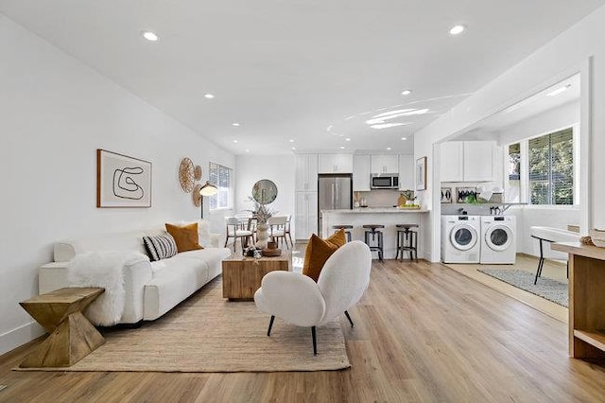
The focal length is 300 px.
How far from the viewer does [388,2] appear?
218 centimetres

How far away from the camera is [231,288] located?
3482mm

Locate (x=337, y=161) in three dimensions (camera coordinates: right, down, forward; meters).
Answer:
(0.97, -1.13, 8.55)

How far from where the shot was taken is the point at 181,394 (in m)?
1.80

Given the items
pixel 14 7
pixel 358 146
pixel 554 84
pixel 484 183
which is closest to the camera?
pixel 14 7

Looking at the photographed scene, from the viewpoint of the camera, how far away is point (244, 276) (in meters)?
3.48

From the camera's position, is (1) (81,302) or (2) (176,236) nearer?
(1) (81,302)

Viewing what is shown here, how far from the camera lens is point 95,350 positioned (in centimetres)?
234

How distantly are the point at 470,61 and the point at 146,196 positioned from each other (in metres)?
4.29

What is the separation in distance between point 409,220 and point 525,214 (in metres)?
2.39

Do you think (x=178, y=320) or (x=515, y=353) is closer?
(x=515, y=353)

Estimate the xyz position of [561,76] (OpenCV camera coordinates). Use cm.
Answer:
(225, -109, 264)

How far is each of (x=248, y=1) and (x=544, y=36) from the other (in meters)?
2.54

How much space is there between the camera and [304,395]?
177 cm

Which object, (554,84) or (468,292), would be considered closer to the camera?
(554,84)

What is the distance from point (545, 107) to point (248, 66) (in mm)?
5109

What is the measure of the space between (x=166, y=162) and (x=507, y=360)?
4892 mm

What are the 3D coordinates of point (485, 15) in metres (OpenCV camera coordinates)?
(1.41, -1.44, 2.35)

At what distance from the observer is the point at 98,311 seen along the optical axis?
2.54 meters

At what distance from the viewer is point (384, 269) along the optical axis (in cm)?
514

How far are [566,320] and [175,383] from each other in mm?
3419

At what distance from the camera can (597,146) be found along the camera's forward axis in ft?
7.54

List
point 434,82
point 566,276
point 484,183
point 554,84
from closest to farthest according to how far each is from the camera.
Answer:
1. point 554,84
2. point 434,82
3. point 566,276
4. point 484,183
